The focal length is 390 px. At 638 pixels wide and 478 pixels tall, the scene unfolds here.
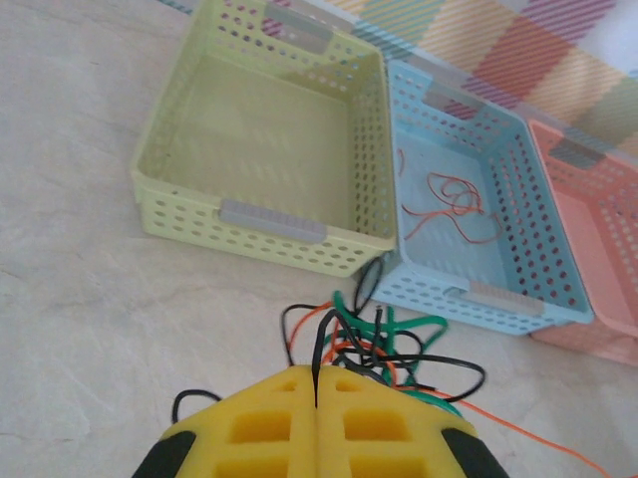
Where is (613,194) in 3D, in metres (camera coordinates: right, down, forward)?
(0.451, -0.069, 0.582)

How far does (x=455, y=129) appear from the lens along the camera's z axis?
1.730ft

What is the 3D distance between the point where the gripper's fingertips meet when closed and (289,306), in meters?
0.251

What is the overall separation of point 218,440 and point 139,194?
250 millimetres

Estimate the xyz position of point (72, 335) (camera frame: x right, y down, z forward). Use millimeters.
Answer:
(-168, 66, 270)

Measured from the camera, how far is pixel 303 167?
43.0cm

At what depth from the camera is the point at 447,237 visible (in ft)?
1.501

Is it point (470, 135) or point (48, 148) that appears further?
point (470, 135)

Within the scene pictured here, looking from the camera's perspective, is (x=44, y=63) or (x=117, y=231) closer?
(x=117, y=231)

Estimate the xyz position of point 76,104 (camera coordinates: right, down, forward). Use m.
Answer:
(-0.226, -0.130, 0.369)

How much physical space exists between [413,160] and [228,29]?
10.78 inches

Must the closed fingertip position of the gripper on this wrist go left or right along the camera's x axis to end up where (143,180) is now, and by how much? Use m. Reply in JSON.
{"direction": "left", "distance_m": 0.113}

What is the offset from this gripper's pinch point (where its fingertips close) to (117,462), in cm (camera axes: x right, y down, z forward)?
(-12.4, 10.4, 15.0)

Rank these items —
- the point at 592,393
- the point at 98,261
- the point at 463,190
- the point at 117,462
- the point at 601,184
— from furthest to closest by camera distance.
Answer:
the point at 601,184
the point at 463,190
the point at 592,393
the point at 98,261
the point at 117,462

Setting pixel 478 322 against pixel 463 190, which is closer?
pixel 478 322

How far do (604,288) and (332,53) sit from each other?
1.547 ft

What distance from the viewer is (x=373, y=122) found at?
0.425 meters

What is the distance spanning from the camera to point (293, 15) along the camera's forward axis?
43.5 cm

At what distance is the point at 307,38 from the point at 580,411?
19.83 inches

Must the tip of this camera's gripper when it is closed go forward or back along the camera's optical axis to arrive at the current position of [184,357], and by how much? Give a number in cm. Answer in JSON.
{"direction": "forward", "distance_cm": 19.6}

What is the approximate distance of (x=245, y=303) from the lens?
0.329 metres

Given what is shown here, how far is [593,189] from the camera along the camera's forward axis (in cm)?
59.4

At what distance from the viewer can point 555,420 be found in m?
0.383

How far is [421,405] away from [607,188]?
26.58 inches

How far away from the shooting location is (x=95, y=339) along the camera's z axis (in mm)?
274

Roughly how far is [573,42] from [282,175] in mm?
409

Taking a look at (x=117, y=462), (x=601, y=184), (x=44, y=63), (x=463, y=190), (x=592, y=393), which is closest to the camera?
(x=117, y=462)
